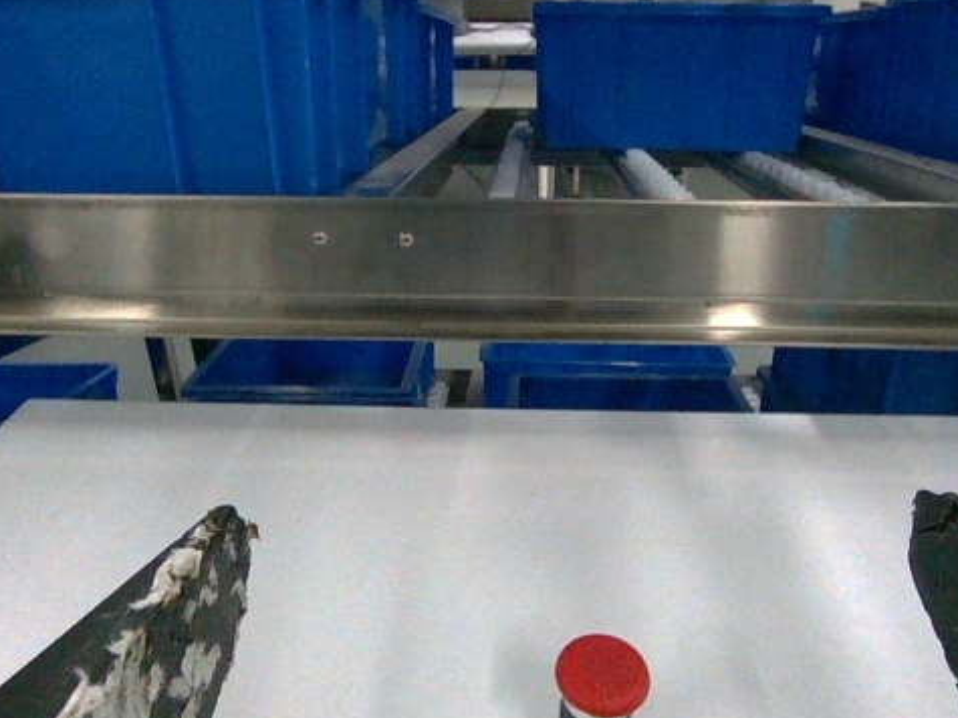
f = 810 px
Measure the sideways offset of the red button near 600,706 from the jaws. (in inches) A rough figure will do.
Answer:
1 in right
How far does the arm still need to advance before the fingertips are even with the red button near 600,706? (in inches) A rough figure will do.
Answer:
5 in
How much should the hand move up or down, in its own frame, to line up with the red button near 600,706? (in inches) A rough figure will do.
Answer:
8 in down
